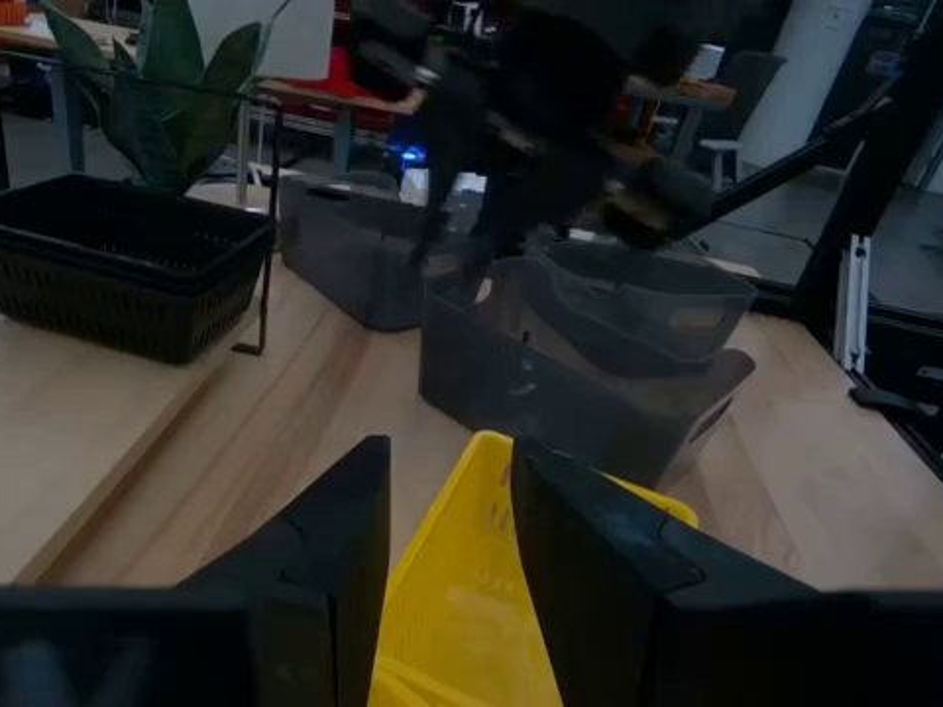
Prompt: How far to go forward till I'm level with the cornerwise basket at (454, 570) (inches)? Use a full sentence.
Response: In the gripper's forward direction, the gap from the tips to the cornerwise basket at (454, 570) measures 6.7 in.

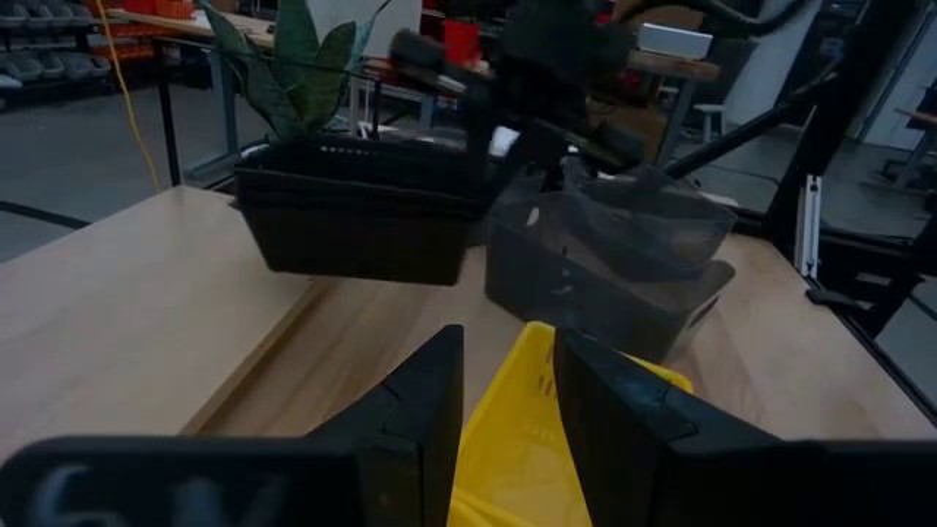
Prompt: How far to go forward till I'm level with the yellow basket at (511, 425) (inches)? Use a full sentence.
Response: In the gripper's forward direction, the gap from the tips to the yellow basket at (511, 425) measures 6.6 in.

